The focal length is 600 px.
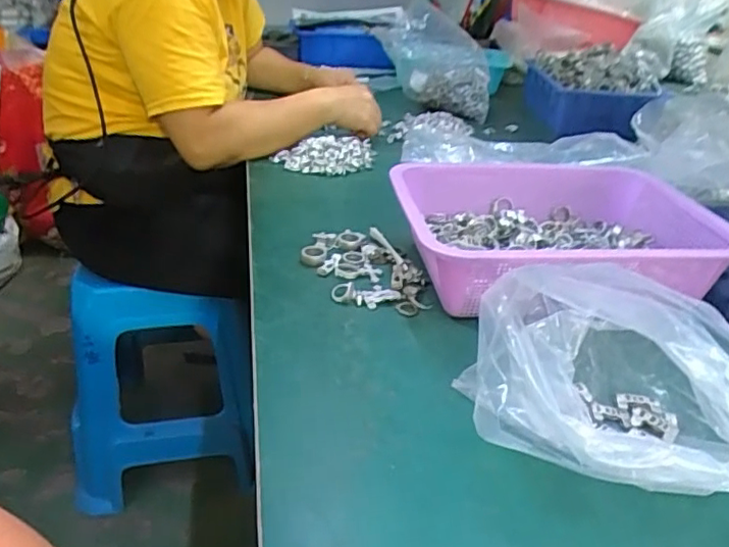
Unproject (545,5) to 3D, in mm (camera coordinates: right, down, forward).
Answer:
(431, -636, 1416)

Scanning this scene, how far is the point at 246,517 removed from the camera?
3.902ft

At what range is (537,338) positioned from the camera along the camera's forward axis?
43.4cm

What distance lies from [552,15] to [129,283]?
3.773 feet

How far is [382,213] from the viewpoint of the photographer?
26.81 inches

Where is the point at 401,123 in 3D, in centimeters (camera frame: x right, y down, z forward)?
(6.4, -26.2, 105.2)

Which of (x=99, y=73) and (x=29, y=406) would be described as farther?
(x=29, y=406)

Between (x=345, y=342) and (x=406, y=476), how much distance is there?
0.483 feet

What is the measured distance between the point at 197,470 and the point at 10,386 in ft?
2.142

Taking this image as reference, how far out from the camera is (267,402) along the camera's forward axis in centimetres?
42.8

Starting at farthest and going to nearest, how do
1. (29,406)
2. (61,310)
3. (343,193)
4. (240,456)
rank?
(61,310) → (29,406) → (240,456) → (343,193)

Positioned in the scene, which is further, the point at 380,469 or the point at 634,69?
the point at 634,69

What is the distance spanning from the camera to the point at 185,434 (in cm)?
116.0

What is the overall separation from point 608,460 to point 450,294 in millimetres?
219

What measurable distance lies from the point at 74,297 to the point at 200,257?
0.249 metres

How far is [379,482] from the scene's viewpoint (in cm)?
36.6

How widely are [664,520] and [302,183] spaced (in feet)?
1.913

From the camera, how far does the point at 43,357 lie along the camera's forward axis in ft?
5.144

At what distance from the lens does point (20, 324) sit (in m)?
1.680

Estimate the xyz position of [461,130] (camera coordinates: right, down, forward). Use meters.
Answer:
(0.174, -0.257, 1.073)

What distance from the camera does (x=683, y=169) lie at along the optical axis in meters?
0.659

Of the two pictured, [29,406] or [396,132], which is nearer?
[396,132]

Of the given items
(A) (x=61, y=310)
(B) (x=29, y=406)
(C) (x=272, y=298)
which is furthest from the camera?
(A) (x=61, y=310)
